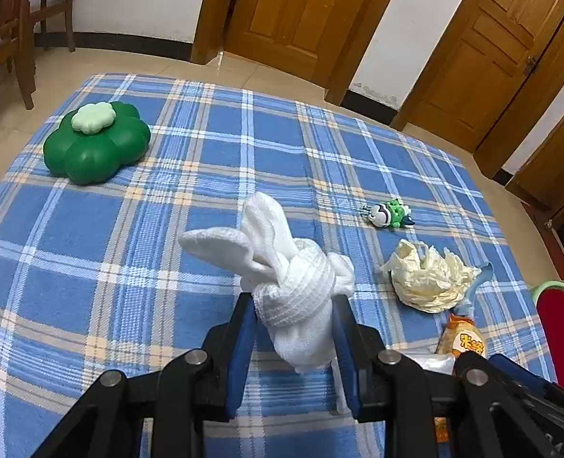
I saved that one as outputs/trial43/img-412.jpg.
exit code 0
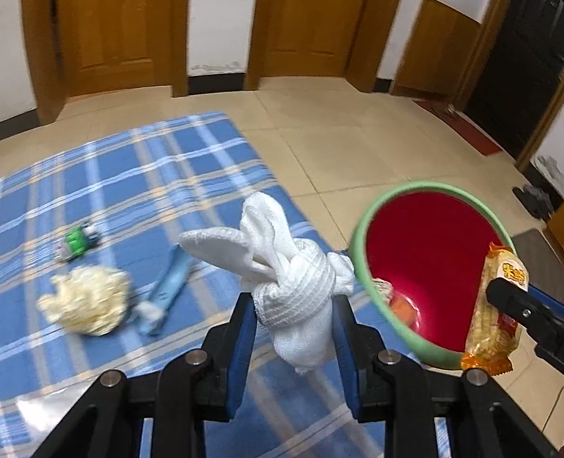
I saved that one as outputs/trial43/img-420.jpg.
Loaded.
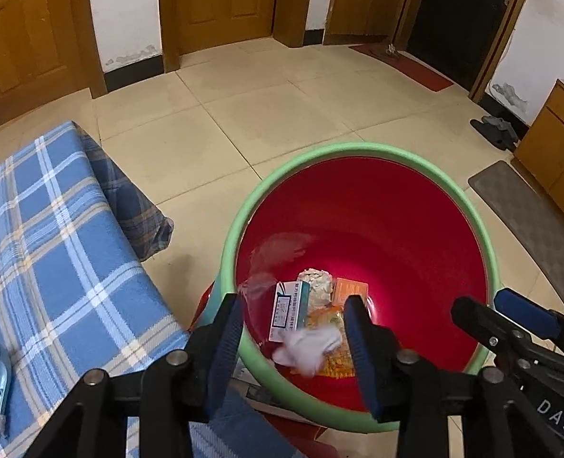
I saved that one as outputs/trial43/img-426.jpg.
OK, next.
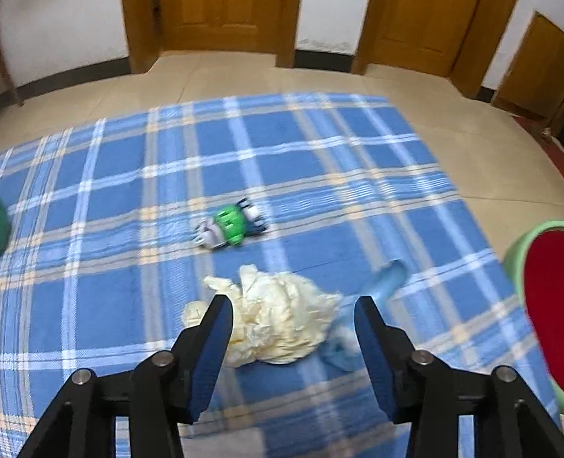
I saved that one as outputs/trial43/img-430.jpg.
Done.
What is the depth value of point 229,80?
1414 millimeters

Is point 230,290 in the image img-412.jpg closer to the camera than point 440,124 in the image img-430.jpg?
Yes

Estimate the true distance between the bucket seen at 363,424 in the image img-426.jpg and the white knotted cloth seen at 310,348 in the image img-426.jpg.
201 millimeters

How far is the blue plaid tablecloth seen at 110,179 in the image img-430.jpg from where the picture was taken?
228 millimeters

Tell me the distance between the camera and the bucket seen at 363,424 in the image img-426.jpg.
149 millimeters

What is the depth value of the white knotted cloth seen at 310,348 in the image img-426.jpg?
348 millimeters

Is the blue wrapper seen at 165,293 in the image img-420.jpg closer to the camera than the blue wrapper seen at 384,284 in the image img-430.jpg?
No

